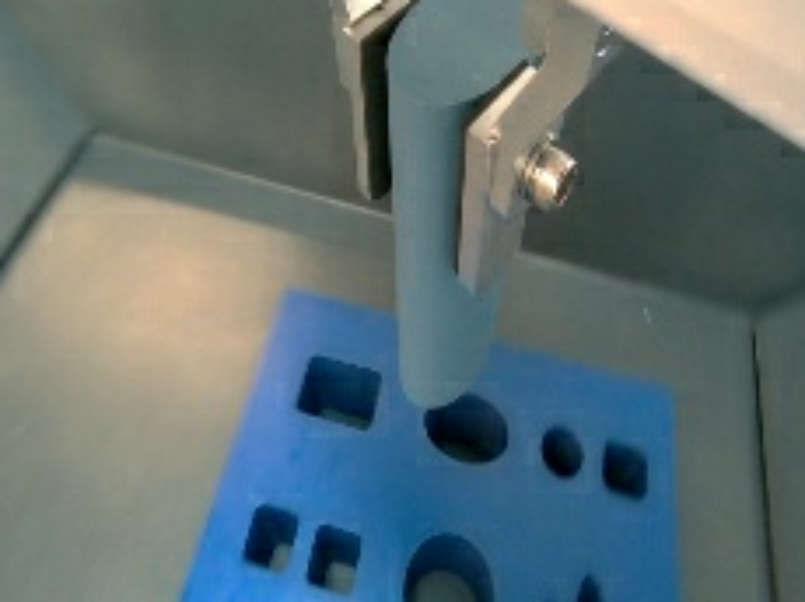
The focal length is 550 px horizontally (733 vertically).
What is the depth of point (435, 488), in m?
0.279
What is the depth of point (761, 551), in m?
0.316
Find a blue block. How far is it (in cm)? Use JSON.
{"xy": [544, 495], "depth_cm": 27.8}
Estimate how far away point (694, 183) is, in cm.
34.3
